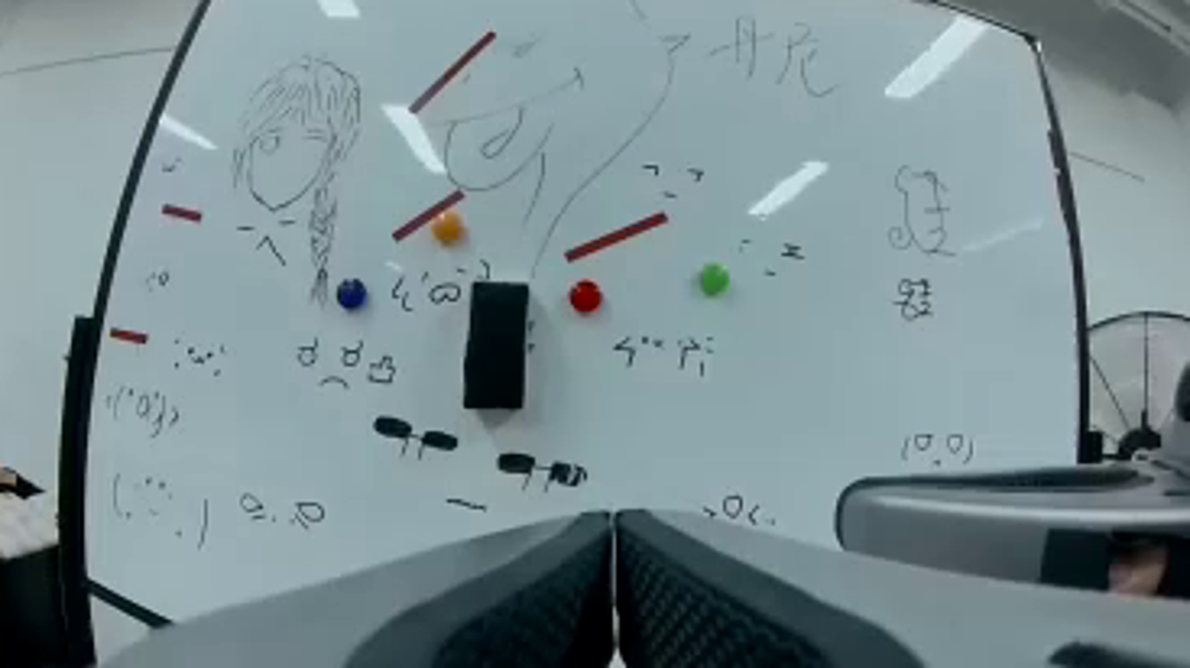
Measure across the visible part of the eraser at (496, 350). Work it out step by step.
Physical span ≈ 10.9 cm
Endpoints: (496, 283), (496, 410)
Span in pixels = 410 − 283 = 127 px
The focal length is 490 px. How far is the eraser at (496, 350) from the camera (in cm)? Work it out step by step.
Distance from the camera = focal length × physical span ÷ span in pixels = 490 × 10.9 ÷ 127 = 42.1 cm
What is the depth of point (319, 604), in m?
0.064
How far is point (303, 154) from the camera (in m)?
0.468
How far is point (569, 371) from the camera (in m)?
0.440
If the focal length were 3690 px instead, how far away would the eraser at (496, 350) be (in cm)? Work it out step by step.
Distance from the camera = focal length × physical span ÷ span in pixels = 3690 × 10.9 ÷ 127 = 316.7 cm
